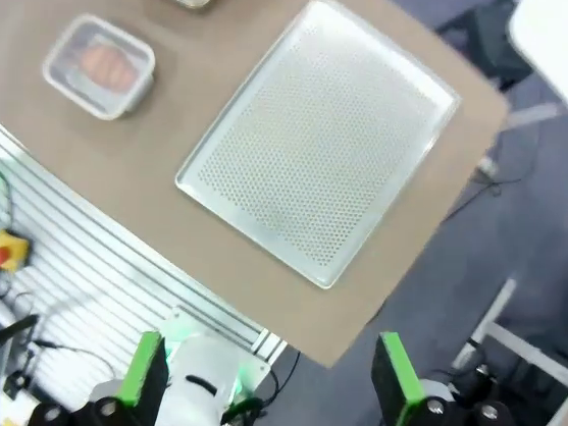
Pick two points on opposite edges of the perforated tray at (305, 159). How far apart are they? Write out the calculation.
Real span ≈ 30.8 cm
Edges: (244, 83), (396, 195)
Apparent span = sqrt((396 - 244)^2 + (195 - 83)^2) = 189 px
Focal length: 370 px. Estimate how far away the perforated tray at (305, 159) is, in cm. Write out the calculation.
Distance from the camera = focal length * real span / apparent span = 370 * 30.8 / 189 = 60.3 cm
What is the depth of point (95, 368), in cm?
76.2
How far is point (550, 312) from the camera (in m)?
1.532
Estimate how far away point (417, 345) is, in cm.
154.9
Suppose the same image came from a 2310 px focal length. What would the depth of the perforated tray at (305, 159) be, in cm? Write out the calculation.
Distance from the camera = focal length * real span / apparent span = 2310 * 30.8 / 189 = 376.4 cm
